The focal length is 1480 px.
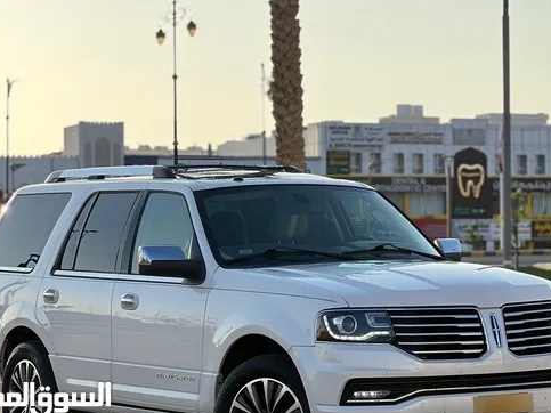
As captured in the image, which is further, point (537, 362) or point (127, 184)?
point (127, 184)

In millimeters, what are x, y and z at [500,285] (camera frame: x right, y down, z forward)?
(1244, 439, 8195)

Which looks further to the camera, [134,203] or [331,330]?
[134,203]

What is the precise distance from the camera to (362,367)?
772 cm

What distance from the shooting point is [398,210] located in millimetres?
9990

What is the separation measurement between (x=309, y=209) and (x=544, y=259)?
69767 mm

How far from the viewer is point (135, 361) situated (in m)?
9.21

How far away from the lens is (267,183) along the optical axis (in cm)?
950

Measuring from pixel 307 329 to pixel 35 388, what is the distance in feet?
9.77

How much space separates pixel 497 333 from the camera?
799 cm

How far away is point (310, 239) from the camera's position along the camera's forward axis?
9158mm

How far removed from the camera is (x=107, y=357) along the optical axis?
946 cm

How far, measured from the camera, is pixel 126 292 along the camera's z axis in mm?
9354

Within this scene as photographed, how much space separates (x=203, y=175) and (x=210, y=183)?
1.59 feet

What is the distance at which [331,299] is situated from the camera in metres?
7.89

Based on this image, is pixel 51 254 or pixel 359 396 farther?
pixel 51 254

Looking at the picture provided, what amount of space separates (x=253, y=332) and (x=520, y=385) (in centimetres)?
149

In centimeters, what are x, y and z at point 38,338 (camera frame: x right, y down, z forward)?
(-167, 93, 1042)

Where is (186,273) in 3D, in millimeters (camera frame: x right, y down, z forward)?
(-526, 394, 8757)

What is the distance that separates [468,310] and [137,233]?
8.38 feet

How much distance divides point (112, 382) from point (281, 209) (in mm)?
1543
